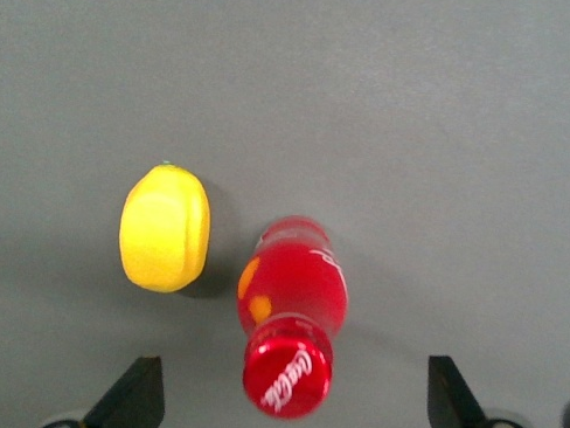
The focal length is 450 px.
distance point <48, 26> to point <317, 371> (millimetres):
285
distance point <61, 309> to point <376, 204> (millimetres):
225
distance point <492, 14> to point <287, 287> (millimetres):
241
